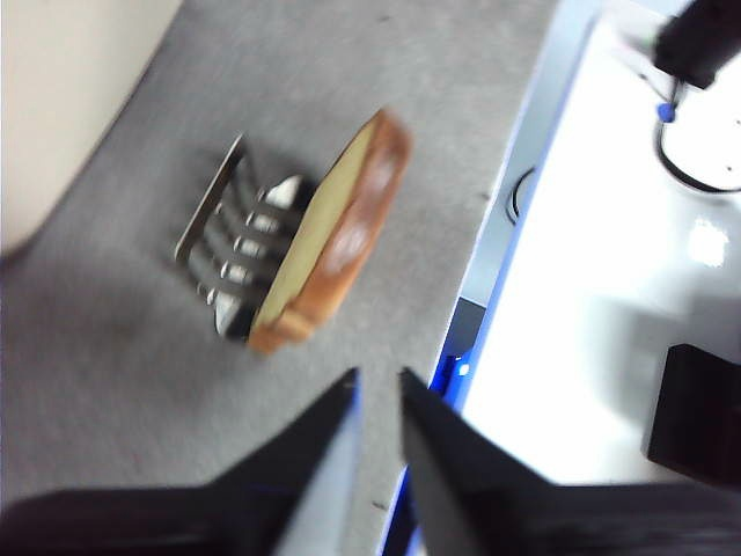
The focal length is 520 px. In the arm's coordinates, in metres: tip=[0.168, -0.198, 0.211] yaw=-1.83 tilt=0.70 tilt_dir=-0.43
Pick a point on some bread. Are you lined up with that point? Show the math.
Bread: pixel (343, 219)
Going straight down, the gripper lands at: (334, 437)
Gap right in the image ≈ -0.006 m
Gap up in the image ≈ 0.079 m
Image right, in the arm's axes = (cos(yaw), sin(yaw)) = (cos(-1.83), sin(-1.83)) = (-0.256, -0.967)
Image up, in the arm's axes = (-sin(yaw), cos(yaw)) = (0.967, -0.256)
Move = gap right · image right + gap up · image up = -0.006 · (-0.256, -0.967) + 0.079 · (0.967, -0.256) = (0.078, -0.014) m
Target = tip + move = (0.168, -0.198) + (0.078, -0.014) = (0.246, -0.212) m
Distance to move = √(0.078² + (-0.014)²) = 0.079 m
Lined up (within 0.02 m)? 0.079 ≥ 0.02, so no
